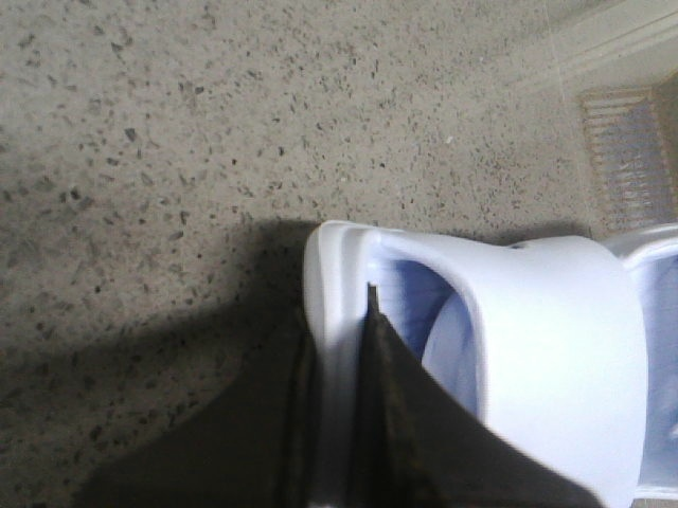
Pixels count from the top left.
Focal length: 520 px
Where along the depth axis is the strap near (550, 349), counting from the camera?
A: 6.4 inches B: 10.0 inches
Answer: A
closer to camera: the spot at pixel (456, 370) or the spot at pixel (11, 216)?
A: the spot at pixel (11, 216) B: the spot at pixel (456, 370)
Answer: A
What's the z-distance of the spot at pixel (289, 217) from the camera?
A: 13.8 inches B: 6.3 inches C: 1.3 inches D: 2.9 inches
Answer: B
